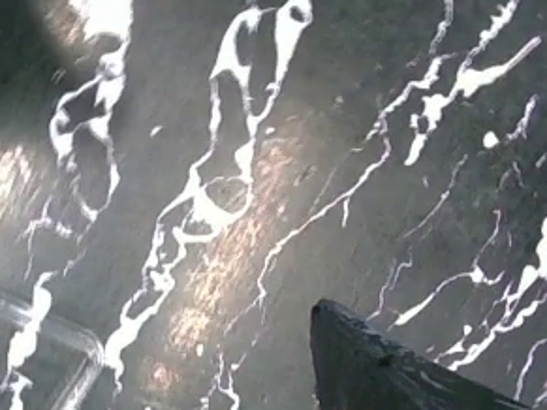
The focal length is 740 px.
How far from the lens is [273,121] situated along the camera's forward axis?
0.803 ft

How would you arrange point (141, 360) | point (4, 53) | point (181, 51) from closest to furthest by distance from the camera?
point (4, 53) → point (181, 51) → point (141, 360)

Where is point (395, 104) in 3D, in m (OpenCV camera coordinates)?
(0.041, -0.035, 0.264)

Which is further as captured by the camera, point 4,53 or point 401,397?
point 4,53

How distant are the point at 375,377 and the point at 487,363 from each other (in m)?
0.248

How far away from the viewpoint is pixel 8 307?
0.742ft

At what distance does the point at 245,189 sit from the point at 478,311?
128 mm

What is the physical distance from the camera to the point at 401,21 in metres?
0.253

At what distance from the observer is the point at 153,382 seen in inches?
10.31

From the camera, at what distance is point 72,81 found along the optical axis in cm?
21.0

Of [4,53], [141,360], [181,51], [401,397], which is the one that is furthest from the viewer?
[141,360]

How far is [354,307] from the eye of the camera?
0.953 ft

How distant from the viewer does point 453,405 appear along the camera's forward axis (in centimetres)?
9.3

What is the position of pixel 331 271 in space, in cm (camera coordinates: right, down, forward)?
(2.1, 2.5, 27.9)

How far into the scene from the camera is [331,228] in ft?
0.890

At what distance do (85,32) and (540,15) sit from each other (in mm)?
164

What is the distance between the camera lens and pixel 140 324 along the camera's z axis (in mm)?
250

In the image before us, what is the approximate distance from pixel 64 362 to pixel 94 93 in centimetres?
9.4

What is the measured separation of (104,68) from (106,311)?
8.2 cm

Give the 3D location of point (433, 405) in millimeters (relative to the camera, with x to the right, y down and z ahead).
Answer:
(19, 24, 92)

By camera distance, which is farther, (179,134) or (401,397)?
(179,134)

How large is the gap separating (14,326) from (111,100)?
81 millimetres
